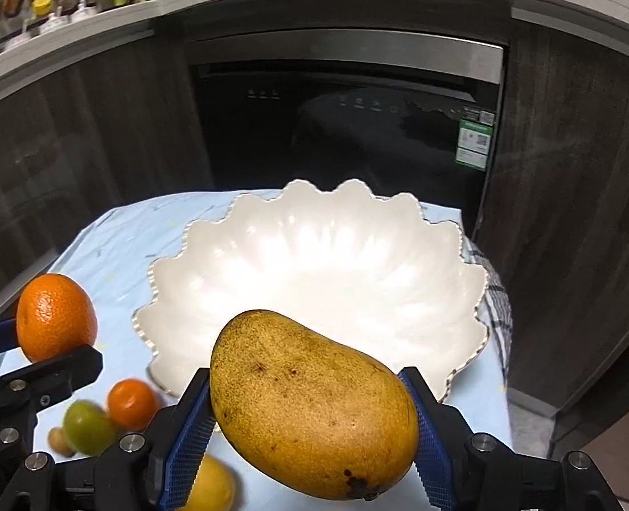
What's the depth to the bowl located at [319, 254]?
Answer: Approximately 37.9 centimetres.
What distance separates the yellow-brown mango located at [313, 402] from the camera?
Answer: Approximately 8.7 centimetres.
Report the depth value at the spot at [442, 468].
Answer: Approximately 6.8 centimetres.
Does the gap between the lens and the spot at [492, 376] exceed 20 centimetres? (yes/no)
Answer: Yes.
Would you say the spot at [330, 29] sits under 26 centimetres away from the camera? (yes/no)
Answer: No.
